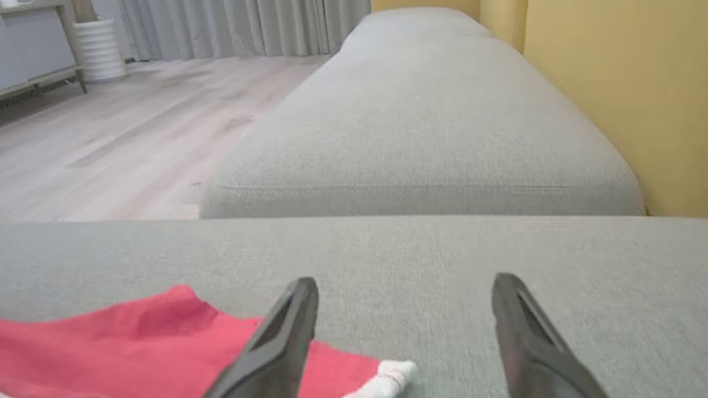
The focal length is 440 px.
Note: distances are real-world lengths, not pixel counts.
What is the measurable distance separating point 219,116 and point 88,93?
1.194 meters

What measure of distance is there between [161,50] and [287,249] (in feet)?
12.956

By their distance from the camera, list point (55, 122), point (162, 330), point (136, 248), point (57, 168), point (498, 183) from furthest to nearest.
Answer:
point (55, 122) > point (57, 168) > point (498, 183) > point (136, 248) > point (162, 330)

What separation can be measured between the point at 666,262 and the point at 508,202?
0.224 meters

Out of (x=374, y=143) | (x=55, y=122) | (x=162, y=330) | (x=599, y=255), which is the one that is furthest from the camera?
(x=55, y=122)

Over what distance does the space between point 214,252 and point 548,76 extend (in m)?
0.997

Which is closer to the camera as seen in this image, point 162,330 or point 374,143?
point 162,330

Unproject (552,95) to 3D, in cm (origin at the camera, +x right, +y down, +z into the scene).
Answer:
(34.0, -17.8, 74.4)

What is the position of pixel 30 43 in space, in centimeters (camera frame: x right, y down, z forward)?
(-164.5, -78.4, 247.0)

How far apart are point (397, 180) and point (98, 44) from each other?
122.84 inches

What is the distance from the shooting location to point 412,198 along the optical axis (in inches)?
19.89

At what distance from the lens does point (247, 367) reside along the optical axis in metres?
0.079

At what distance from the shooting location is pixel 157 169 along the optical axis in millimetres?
1579

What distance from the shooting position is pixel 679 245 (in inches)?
11.24

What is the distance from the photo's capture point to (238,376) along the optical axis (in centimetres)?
7.8

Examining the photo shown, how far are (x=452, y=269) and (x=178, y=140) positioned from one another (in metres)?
1.779

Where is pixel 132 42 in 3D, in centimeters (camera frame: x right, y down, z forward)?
(-172.7, -121.3, 377.9)

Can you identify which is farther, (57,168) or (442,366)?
(57,168)

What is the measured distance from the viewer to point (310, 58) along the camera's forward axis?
11.365 feet

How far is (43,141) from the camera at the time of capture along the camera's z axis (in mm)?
2023

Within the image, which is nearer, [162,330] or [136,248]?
[162,330]

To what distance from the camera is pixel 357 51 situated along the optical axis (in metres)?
1.218

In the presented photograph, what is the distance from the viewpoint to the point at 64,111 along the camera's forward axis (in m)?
2.486
